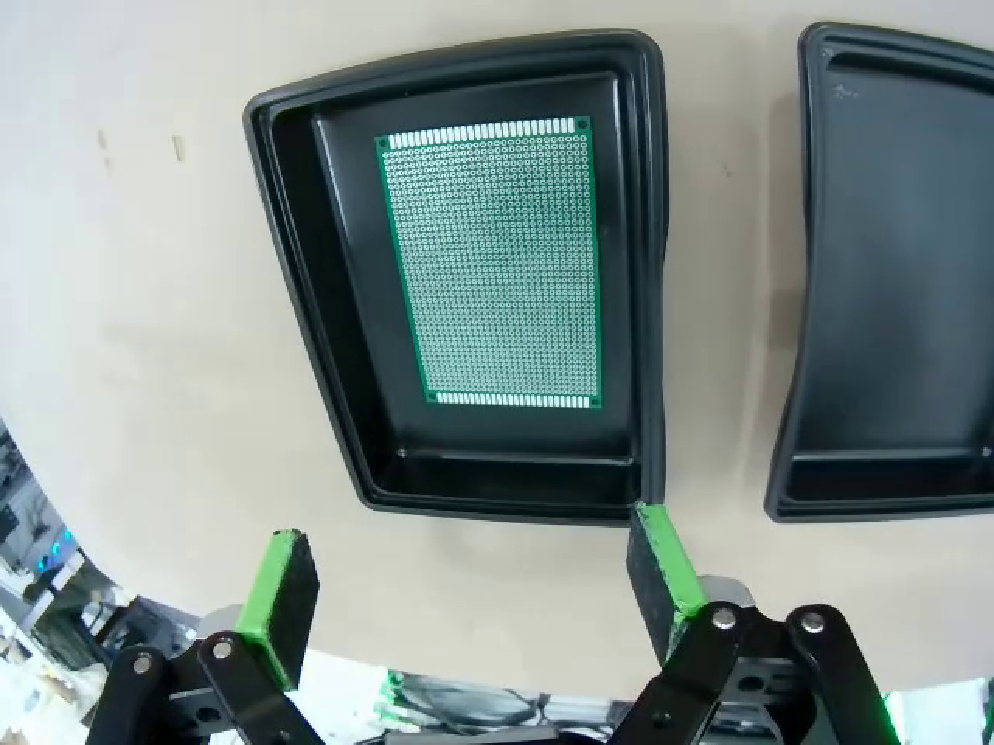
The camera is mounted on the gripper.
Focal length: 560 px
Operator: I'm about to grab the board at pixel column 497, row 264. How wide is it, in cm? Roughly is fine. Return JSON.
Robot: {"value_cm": 8}
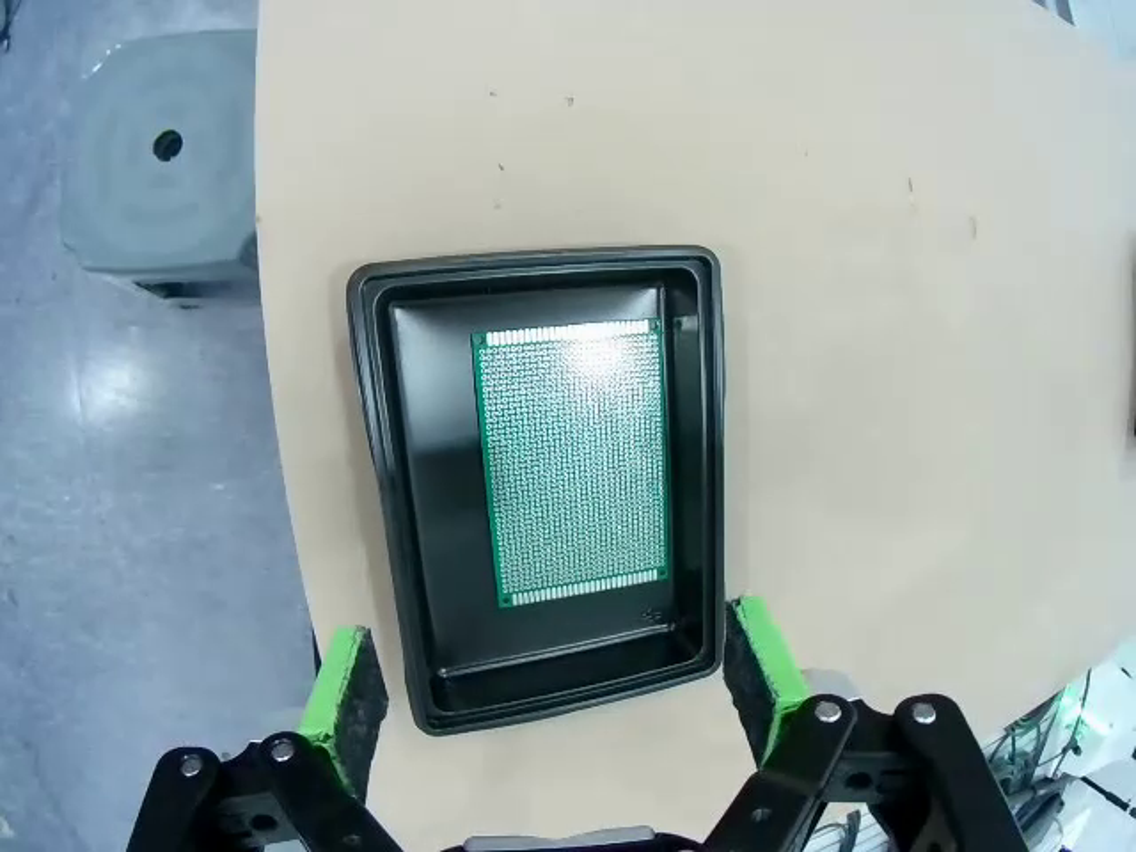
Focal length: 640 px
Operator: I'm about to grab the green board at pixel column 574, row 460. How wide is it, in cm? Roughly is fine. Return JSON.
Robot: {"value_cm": 8}
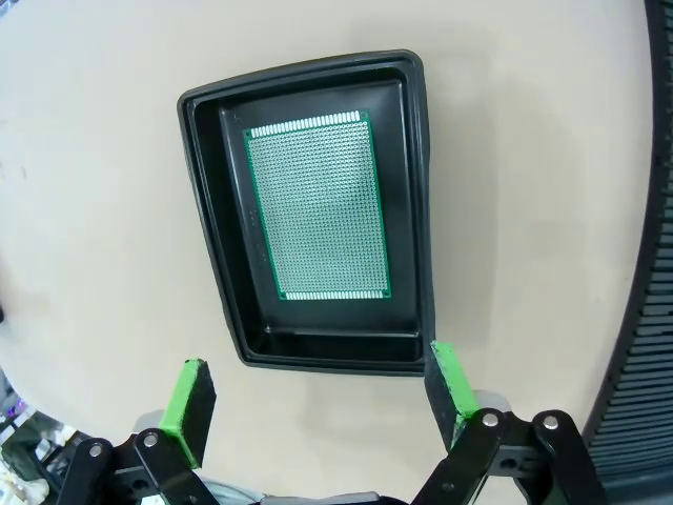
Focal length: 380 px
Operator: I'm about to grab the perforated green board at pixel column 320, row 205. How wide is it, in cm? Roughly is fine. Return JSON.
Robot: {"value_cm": 8}
